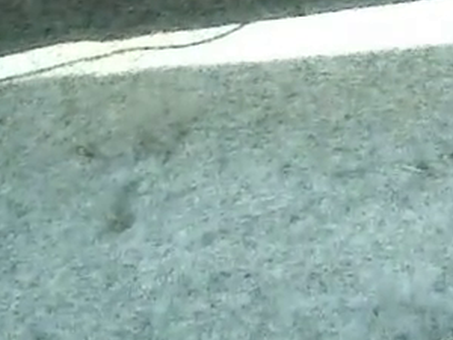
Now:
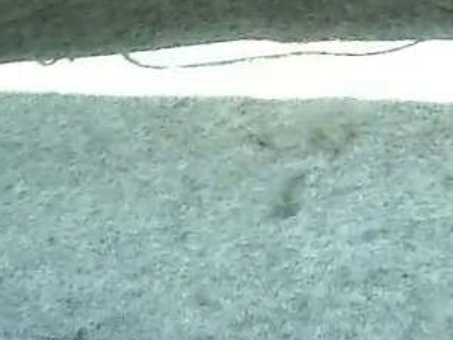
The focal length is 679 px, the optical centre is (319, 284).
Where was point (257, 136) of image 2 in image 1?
[83, 147]
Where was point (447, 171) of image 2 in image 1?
[283, 158]
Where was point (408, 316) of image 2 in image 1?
[254, 318]
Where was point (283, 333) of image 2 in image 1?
out of view
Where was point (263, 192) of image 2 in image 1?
[94, 207]
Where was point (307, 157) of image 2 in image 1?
[138, 163]
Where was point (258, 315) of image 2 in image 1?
out of view
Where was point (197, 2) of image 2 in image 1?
[7, 7]
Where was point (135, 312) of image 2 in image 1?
out of view
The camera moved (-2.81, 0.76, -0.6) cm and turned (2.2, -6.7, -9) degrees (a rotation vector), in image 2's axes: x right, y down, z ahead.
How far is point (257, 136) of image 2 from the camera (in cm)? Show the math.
Same point in image 1: (83, 147)
Lens distortion: small
Without the rotation = (83, 147) rotated by (-2.2, 6.7, 9) degrees = (191, 150)
Disparity in x = 191 - 257 = -66 px
Pixels from centre = 191 - 319 = -128 px
Depth = (focal length * move right - pixels from centre * move ahead) / disparity = (679 * (-2.81) - (-128) * (-0.6)) / (-66) = (-1907.99 - 76.8) / (-66) = -1984.79 / (-66) = 30.1 cm
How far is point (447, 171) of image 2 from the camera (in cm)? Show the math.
Same point in image 1: (283, 158)
Lens distortion: small
Without the rotation = (283, 158) rotated by (-2.2, 6.7, 9) degrees = (380, 187)
Disparity in x = 380 - 447 = -67 px
Pixels from centre = 380 - 319 = 61 px
Depth = (focal length * move right - pixels from centre * move ahead) / disparity = (679 * (-2.81) - 61 * (-0.6)) / (-67) = (-1907.99 - (-36.6)) / (-67) = -1871.39 / (-67) = 27.9 cm
